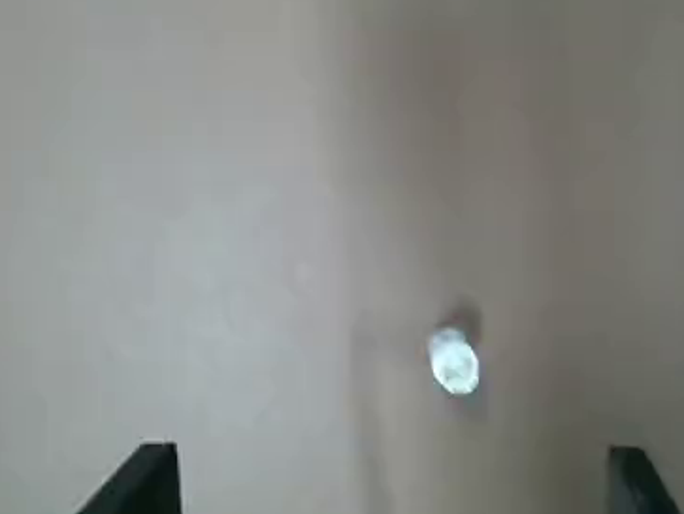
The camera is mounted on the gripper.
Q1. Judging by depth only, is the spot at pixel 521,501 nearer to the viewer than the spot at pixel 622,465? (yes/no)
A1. No.

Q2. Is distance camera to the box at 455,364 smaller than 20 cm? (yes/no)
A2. No.

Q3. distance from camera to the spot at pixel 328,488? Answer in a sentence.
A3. The spot at pixel 328,488 is at a depth of 59.4 cm.

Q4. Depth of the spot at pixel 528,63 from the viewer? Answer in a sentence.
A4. The range from the camera to the spot at pixel 528,63 is 51.5 cm.

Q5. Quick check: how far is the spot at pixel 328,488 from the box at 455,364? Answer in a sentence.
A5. The distance from the spot at pixel 328,488 to the box at 455,364 is 16.2 cm.

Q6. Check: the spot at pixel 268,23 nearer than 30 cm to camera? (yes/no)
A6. No.

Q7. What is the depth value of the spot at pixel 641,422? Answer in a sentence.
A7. The photo places the spot at pixel 641,422 at a depth of 58.1 cm.

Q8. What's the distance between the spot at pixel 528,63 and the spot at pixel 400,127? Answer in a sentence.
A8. As the crow flies, the spot at pixel 528,63 to the spot at pixel 400,127 is 10.5 cm.

